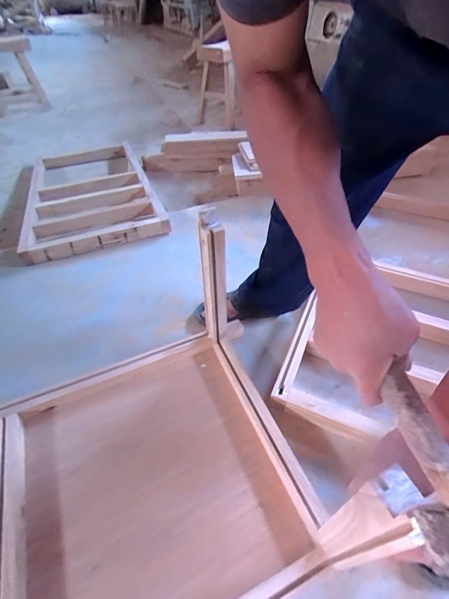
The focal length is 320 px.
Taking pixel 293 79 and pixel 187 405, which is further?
pixel 187 405

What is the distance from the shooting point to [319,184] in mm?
305

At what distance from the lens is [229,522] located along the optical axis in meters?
0.60

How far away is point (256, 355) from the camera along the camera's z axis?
905 mm

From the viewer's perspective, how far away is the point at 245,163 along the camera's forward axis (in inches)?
57.71

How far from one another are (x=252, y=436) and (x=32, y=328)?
2.489 feet

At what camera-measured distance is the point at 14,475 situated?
634 millimetres

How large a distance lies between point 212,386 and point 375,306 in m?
0.59

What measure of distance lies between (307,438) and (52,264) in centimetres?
97.2

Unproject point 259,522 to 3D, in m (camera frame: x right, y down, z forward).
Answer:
(0.065, 0.419, 0.600)

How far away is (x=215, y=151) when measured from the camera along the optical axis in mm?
1824

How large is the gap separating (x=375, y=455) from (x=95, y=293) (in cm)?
98.3

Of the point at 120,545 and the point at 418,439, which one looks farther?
the point at 120,545

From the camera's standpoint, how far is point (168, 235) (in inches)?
50.92

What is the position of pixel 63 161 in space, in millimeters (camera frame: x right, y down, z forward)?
(-855, -730, 1689)

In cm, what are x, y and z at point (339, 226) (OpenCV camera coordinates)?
(10.9, -6.9, 30.0)

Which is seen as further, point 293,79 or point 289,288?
point 289,288

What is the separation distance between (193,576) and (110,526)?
0.17 metres

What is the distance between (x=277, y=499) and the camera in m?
0.62

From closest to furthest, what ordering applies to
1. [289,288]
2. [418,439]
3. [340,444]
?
[418,439]
[340,444]
[289,288]

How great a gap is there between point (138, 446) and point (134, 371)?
0.597ft

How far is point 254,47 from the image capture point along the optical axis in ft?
0.92

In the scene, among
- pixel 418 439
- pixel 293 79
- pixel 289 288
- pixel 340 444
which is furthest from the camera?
pixel 289 288
